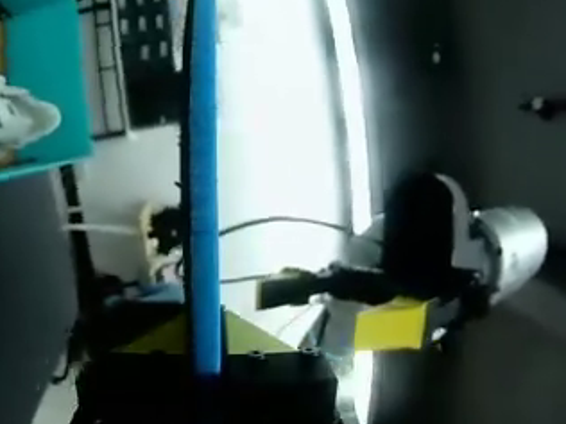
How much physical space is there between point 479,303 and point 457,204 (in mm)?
78

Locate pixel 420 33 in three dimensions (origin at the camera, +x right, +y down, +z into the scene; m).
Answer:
(1.272, -1.515, 2.921)

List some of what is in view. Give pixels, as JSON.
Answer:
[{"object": "insole", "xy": [203, 144]}]

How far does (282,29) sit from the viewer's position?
3023 millimetres

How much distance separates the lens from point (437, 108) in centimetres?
306.2

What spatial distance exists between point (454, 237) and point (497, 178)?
282.5cm

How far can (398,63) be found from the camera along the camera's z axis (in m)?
2.984

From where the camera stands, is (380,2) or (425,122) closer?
(380,2)

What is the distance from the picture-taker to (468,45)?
254.0cm

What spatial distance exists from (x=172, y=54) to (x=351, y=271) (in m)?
2.564

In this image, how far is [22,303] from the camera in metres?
0.506

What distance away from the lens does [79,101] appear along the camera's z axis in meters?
0.532

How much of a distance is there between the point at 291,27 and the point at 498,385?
3.618 meters

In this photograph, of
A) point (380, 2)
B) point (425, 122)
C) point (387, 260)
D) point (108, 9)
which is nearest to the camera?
point (387, 260)

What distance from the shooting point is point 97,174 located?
2840 millimetres

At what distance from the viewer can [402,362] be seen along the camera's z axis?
12.444 ft

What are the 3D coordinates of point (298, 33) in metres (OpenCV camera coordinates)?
(0.179, -1.560, 3.069)

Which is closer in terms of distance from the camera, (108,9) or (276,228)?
(108,9)
